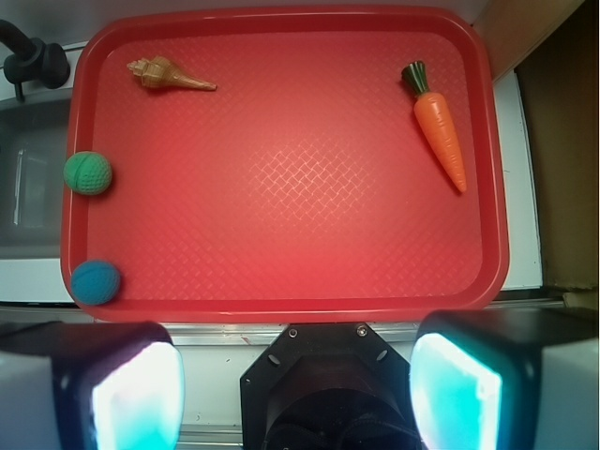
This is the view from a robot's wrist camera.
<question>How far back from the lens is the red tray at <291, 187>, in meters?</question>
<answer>0.313m</answer>
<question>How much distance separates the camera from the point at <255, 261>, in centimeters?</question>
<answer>30.7cm</answer>
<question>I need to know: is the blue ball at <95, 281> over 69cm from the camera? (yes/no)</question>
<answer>No</answer>
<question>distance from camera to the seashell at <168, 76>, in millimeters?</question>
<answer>315mm</answer>
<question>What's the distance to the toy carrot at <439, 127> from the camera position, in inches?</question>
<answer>11.6in</answer>
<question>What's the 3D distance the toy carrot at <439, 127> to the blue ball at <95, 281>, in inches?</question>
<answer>14.1in</answer>
